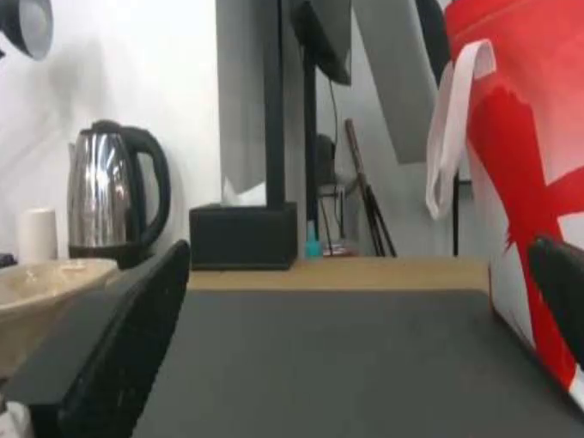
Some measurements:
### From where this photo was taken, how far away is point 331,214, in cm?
215.8cm

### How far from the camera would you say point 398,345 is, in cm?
47.7cm

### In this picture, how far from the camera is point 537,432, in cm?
30.7cm

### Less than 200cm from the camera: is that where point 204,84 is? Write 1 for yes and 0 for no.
1

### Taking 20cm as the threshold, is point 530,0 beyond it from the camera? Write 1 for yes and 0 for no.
1

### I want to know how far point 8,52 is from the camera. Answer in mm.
1056mm

